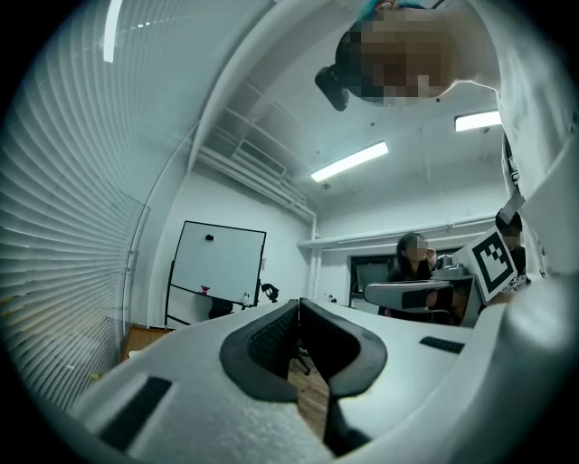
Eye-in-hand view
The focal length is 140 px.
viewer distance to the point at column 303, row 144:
226 cm.
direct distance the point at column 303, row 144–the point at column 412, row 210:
250 cm.
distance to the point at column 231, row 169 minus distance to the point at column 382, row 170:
-34 cm.
